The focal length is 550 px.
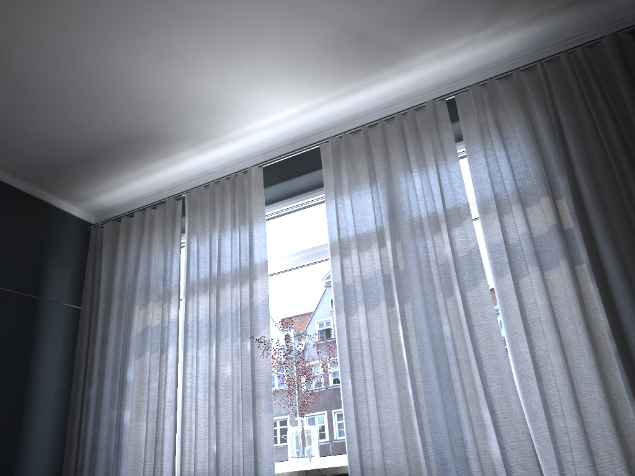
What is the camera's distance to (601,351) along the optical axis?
7.83ft

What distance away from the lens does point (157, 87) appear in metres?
3.30

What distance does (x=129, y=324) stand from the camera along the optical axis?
3.83m

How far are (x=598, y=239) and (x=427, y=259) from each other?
0.81 m

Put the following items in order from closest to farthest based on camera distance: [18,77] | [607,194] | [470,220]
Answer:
[607,194]
[470,220]
[18,77]

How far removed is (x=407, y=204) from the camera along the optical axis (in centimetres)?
313

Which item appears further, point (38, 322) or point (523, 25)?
point (38, 322)

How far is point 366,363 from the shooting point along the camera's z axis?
9.57 ft

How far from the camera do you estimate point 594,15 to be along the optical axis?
3.04m

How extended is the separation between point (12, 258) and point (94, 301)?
634mm

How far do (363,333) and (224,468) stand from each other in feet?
3.55

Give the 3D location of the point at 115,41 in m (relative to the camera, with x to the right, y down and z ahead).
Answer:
(-1.09, -1.11, 2.96)

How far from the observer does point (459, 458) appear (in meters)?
2.48

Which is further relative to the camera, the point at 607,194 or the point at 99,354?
the point at 99,354

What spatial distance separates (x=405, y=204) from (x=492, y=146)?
56 centimetres

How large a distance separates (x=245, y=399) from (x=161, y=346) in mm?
794

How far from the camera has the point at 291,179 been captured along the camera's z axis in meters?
3.83

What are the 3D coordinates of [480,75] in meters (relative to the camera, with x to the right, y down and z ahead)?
(1.00, -1.05, 3.39)

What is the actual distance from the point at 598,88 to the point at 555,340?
4.30 feet

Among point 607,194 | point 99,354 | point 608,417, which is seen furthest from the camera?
point 99,354

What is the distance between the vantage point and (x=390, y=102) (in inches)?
141

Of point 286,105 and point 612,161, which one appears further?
point 286,105

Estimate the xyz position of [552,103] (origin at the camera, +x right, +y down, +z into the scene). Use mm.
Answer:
(1231, -750, 2885)
